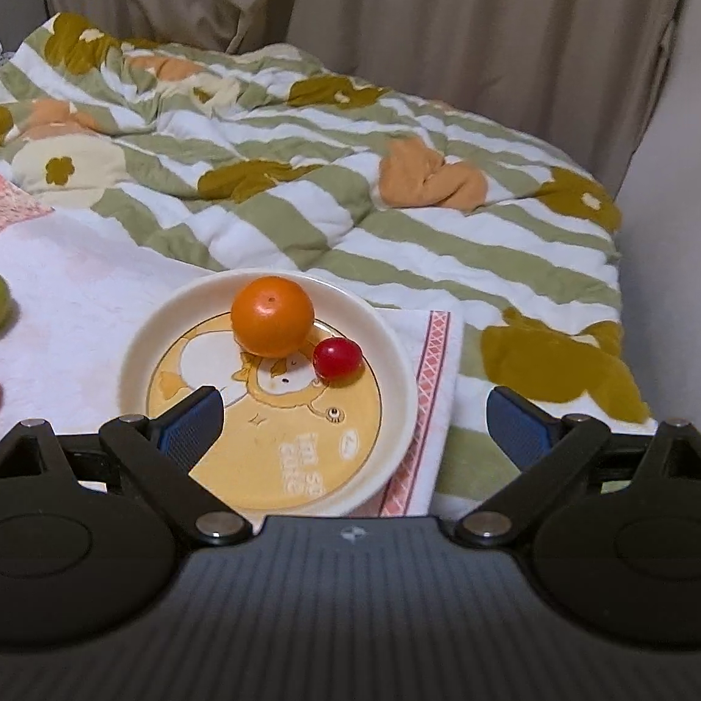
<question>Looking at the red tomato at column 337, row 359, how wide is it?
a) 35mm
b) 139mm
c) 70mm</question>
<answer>a</answer>
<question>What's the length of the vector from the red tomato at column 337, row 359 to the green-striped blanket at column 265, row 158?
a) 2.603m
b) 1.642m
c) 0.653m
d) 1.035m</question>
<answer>c</answer>
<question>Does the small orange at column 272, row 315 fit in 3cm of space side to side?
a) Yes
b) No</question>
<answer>b</answer>
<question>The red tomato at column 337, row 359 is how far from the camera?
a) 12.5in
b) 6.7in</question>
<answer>a</answer>
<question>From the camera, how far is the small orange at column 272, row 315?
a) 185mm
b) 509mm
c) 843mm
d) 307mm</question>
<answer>d</answer>
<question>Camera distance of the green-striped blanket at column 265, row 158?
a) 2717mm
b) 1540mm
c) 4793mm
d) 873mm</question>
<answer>d</answer>
